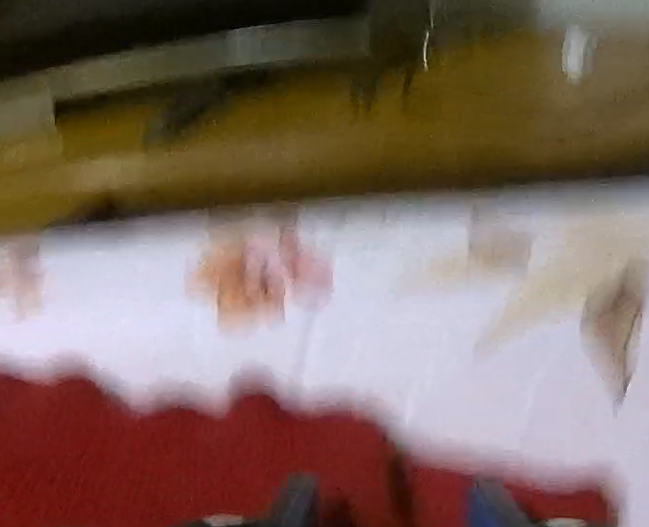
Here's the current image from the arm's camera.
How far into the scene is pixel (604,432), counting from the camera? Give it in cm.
20.1
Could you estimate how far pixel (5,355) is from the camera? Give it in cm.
29.2
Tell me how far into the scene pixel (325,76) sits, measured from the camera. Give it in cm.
78.8
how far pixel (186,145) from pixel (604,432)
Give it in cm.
56.9
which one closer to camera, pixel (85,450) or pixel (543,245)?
pixel (85,450)
